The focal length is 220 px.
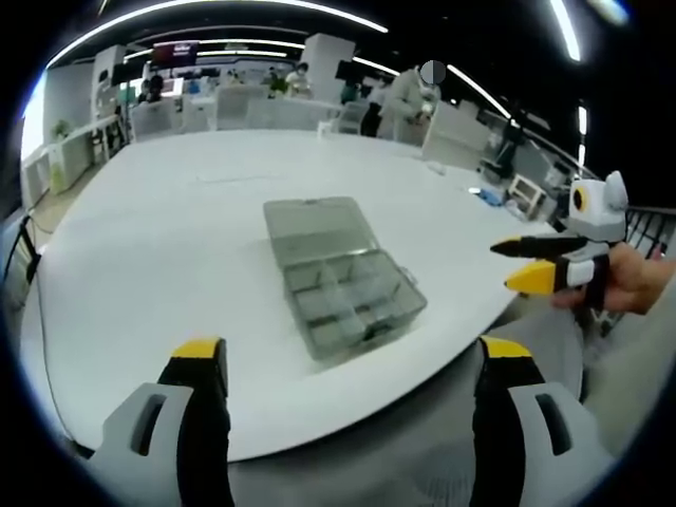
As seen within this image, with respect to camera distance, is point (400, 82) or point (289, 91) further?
point (289, 91)

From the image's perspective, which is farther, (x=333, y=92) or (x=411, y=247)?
(x=333, y=92)

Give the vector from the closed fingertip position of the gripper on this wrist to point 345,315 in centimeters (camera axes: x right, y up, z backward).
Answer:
(0.0, -4.2, -16.5)

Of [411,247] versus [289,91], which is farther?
[289,91]

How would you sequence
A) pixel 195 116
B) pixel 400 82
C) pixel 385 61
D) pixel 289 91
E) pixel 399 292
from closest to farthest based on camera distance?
pixel 399 292, pixel 400 82, pixel 195 116, pixel 289 91, pixel 385 61

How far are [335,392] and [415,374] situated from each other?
0.107 metres

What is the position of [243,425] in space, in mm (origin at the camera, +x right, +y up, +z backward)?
(-106, -182, -153)

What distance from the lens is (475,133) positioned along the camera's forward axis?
1205 mm

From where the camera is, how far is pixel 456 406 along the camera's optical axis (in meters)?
0.206

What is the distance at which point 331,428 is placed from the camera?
17.6 cm

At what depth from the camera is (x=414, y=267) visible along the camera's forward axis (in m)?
0.413

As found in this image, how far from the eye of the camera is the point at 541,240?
0.217 meters

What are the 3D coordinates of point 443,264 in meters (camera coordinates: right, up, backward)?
(0.199, -0.040, -0.440)

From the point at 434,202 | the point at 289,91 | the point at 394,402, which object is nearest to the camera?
the point at 394,402

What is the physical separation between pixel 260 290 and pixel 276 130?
3.332 feet

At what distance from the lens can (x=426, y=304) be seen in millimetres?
277

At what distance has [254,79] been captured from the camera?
3424mm

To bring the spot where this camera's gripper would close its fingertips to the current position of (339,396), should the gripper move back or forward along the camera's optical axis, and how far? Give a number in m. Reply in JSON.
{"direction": "forward", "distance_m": 0.083}

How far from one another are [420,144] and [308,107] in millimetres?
899

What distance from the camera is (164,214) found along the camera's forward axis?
13.79 inches

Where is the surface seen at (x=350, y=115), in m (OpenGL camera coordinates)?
(0.030, 1.750, -2.670)

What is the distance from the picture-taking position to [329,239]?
0.346 m

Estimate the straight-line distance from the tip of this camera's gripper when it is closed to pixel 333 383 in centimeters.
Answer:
14.2

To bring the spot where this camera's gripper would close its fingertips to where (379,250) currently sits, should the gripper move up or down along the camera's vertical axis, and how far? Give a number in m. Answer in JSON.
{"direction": "up", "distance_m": 0.042}

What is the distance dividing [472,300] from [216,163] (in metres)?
0.773

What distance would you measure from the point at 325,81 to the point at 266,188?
429.4 cm

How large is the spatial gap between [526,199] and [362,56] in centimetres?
444.3
